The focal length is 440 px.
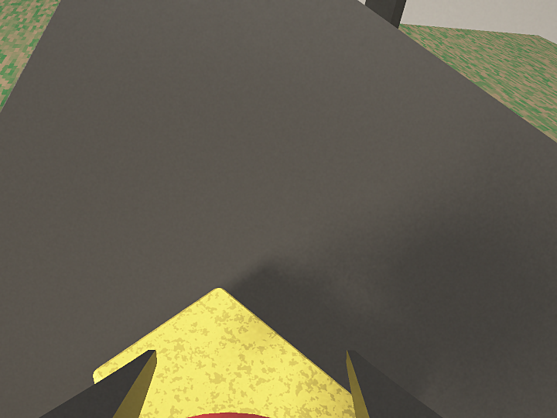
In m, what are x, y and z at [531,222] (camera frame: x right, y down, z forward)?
(0.203, 0.011, 0.353)

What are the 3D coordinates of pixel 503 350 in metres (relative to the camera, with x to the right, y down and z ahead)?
(0.126, 0.079, 0.246)

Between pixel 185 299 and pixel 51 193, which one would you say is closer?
pixel 185 299

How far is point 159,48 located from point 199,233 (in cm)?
35.0

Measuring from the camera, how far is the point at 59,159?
0.33 metres

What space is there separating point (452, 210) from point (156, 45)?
41.2 centimetres

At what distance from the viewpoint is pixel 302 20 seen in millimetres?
745

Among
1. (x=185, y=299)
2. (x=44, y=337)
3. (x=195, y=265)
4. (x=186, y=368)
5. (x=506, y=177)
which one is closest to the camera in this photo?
(x=186, y=368)

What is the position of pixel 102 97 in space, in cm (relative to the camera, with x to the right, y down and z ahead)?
(-16.8, -10.6, 42.0)

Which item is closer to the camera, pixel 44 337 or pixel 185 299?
pixel 44 337

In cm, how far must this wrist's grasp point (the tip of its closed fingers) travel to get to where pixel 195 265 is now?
12.6

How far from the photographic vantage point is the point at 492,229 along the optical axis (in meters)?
0.34

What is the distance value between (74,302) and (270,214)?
0.454 ft

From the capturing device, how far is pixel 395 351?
23.6 cm

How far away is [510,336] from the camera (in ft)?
0.84

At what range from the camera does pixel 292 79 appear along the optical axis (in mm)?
526

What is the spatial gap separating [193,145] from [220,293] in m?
0.19

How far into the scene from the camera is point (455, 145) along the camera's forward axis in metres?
0.45

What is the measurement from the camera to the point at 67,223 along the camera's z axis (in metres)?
0.28

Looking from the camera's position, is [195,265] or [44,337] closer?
[44,337]

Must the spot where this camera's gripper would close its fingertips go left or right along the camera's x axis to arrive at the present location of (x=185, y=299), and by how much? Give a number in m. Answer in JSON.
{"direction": "left", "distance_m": 0.043}

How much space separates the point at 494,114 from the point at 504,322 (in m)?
0.34

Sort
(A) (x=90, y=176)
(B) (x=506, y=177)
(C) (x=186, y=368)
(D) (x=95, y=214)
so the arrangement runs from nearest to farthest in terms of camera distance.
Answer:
1. (C) (x=186, y=368)
2. (D) (x=95, y=214)
3. (A) (x=90, y=176)
4. (B) (x=506, y=177)

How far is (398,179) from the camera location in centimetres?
37.6

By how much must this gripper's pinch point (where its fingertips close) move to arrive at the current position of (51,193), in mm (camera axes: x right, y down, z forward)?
(-146, -59, 153)

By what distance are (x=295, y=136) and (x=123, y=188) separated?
169 mm
